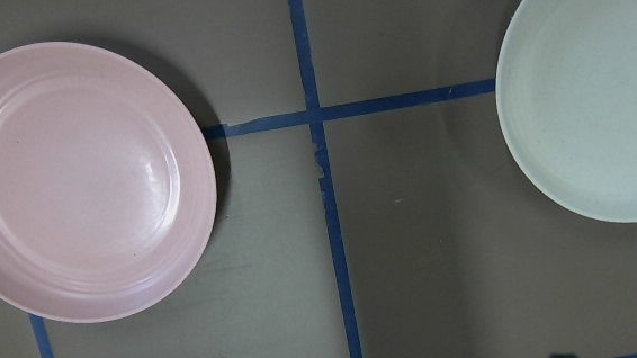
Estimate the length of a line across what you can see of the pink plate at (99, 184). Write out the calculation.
Real span ≈ 19.9 cm
Edges: (98, 48), (98, 320)
Span in the image = 320 - 48 = 272 px
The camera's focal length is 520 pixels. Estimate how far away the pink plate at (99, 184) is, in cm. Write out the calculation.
Depth = focal length * real span / span in the image = 520 * 19.9 / 272 = 38.0 cm
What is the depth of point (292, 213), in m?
0.40
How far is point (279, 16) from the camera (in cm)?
37.2
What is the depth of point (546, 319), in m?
0.42
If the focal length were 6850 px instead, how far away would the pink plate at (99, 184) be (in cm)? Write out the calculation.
Depth = focal length * real span / span in the image = 6850 * 19.9 / 272 = 501.2 cm
